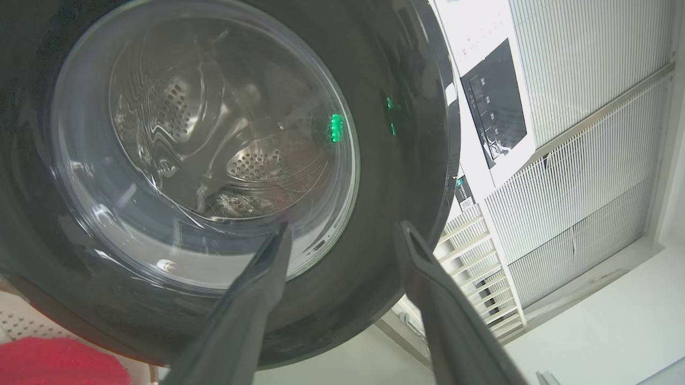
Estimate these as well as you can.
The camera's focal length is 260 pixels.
From the camera, how far is point (78,344)?
348 millimetres

